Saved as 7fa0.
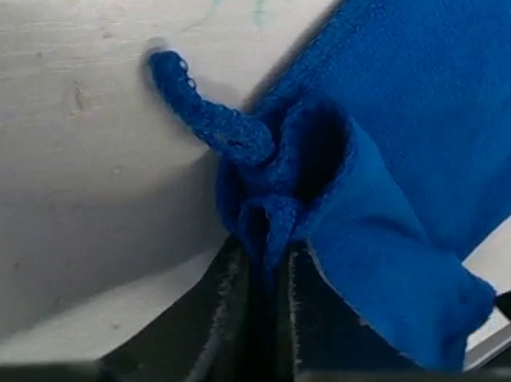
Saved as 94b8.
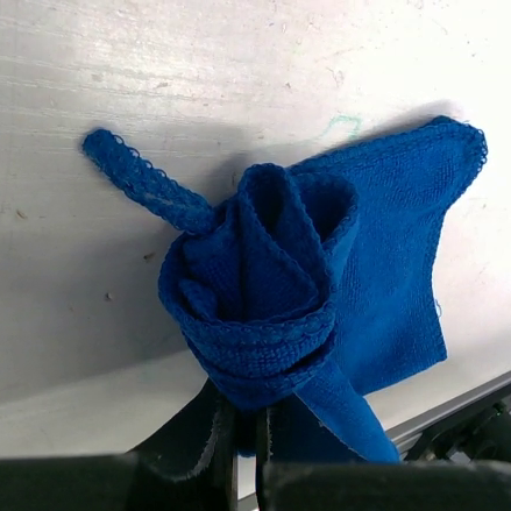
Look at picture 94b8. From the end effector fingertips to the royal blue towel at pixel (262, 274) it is 5.0 cm.
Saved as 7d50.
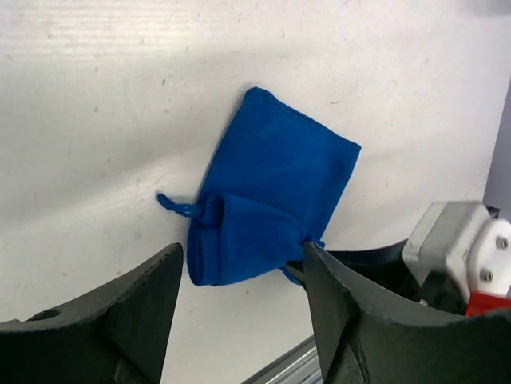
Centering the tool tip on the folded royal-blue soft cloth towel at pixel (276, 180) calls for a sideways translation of 2.2 cm to the right.
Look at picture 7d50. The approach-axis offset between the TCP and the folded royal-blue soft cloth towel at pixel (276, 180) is 10.7 cm.
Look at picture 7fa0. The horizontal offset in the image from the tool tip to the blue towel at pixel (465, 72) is 5.5 cm to the right.
